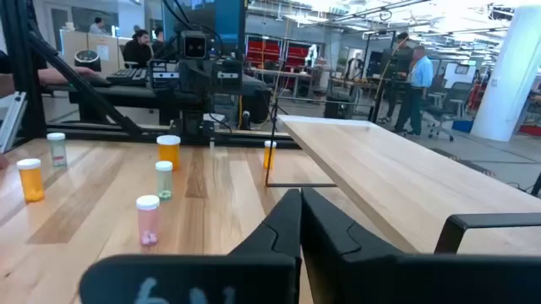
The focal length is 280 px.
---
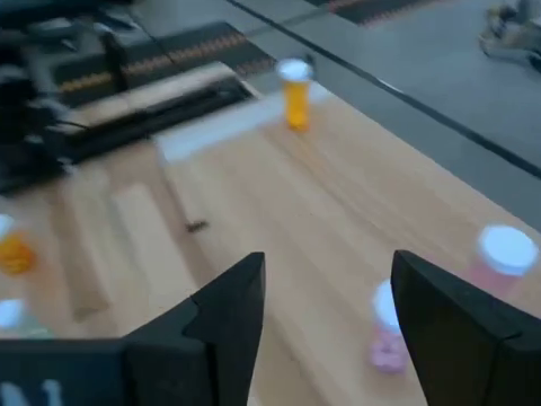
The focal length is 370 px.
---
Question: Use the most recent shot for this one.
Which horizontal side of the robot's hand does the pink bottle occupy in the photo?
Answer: right

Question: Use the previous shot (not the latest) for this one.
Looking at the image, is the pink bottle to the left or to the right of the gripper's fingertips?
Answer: left

